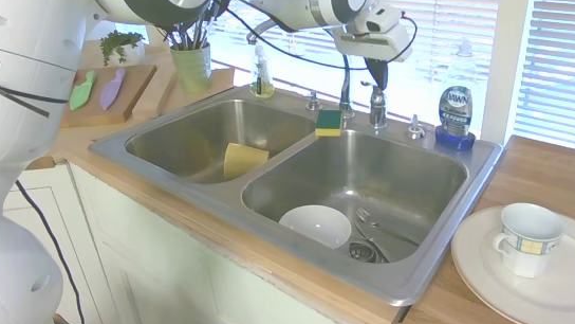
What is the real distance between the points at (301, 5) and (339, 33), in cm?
19.3
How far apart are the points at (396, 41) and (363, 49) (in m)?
0.108
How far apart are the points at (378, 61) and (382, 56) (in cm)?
3.2
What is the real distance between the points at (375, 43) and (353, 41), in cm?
6.4
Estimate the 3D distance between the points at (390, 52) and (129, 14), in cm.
54.4
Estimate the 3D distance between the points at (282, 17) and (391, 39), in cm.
21.7
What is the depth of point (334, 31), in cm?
94.3
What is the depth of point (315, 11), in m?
0.745
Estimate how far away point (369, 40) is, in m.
0.883
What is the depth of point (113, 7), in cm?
42.2
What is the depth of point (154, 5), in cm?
39.3
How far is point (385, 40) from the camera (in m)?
0.847
